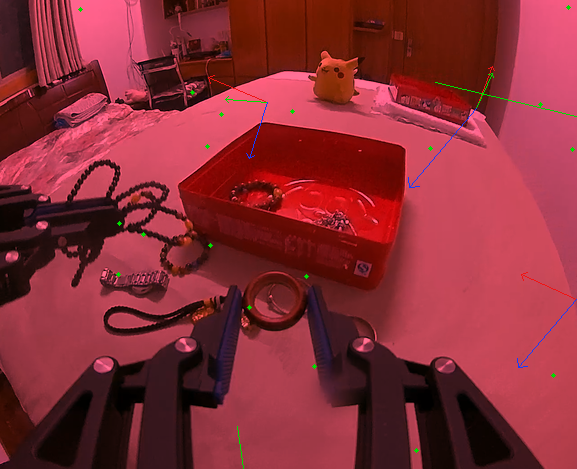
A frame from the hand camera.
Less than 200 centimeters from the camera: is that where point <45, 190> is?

Yes.

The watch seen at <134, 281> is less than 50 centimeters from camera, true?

Yes.

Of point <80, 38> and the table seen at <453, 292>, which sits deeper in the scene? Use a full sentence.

Out of point <80, 38> and the table seen at <453, 292>, the one further from the camera is point <80, 38>.

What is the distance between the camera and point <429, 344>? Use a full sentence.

The camera sees point <429, 344> at a depth of 22.5 centimeters.

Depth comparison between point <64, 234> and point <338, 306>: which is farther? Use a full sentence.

Comparing point <64, 234> with point <338, 306>, the object at greater depth is point <338, 306>.

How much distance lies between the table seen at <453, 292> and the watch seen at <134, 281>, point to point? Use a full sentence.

In the real scene, the table seen at <453, 292> and the watch seen at <134, 281> are separated by 35.9 centimeters, point to point.

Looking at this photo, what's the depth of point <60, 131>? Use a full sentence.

From the viewpoint of this photo, point <60, 131> is 154.4 centimeters away.

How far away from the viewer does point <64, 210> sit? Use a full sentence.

Point <64, 210> appears at a camera distance of 11.4 centimeters.

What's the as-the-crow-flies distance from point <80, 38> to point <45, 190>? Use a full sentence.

Point <80, 38> and point <45, 190> sit about 185.8 centimeters from each other.

